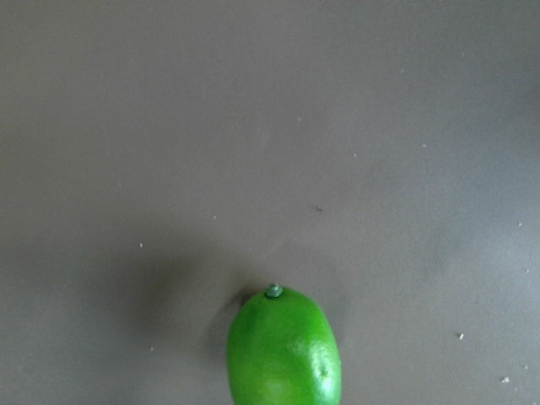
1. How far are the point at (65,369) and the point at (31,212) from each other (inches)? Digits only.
3.5
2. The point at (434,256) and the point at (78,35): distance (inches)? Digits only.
7.8
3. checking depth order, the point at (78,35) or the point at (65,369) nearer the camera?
point at (78,35)
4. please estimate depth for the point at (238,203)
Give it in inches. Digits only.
7.5
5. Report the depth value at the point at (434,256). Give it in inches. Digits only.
7.9
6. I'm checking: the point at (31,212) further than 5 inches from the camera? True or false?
true
